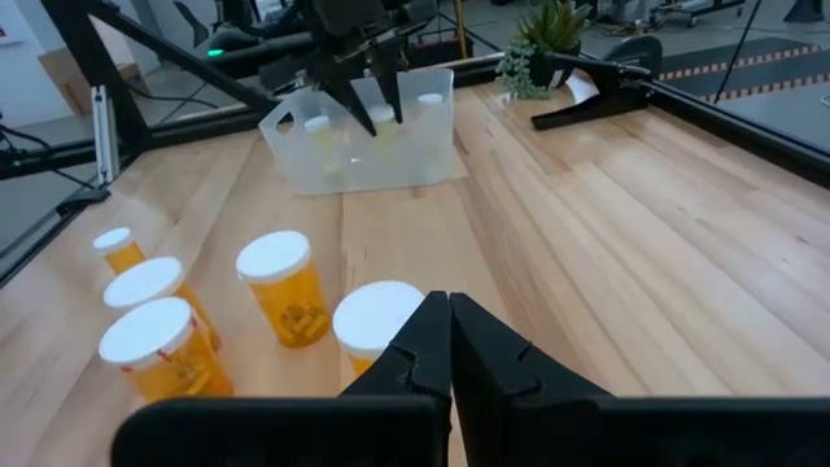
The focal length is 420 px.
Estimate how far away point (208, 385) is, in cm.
24.2
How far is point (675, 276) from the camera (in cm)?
28.0
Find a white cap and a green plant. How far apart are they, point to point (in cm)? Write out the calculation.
White cap: at (372, 311), depth: about 20.0 cm
Green plant: at (554, 25), depth: about 56.3 cm
Offset across the image: about 38.4 cm
Depth offset = 56.3 - 20.0 = 36.3 cm
Distance = sqrt(offset across the image^2 + depth offset^2) = sqrt(38.4^2 + 36.3^2) = 52.8 cm
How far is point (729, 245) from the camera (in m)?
0.296
